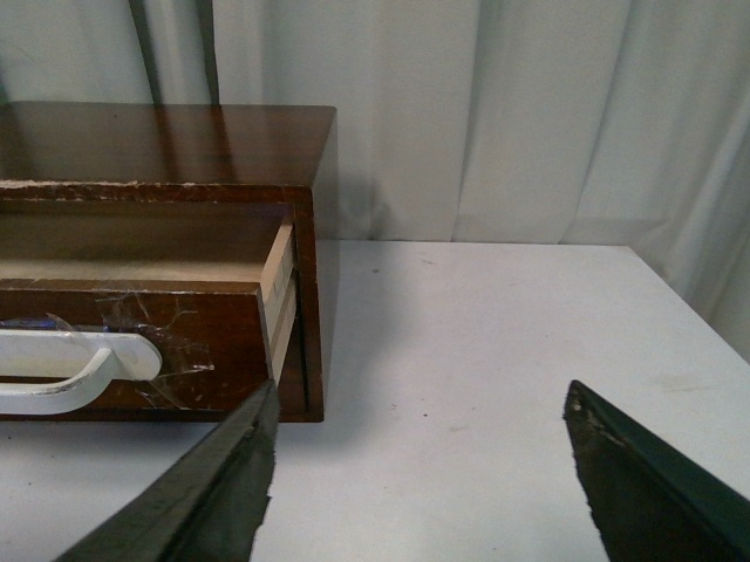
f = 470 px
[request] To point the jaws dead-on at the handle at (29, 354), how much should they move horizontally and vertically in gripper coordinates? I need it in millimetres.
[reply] The sideways and vertical offset from the gripper's axis to the handle at (29, 354) is 178 millimetres left and 72 millimetres down.
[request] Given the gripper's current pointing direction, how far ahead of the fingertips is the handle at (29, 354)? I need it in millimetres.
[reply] Approximately 103 millimetres.
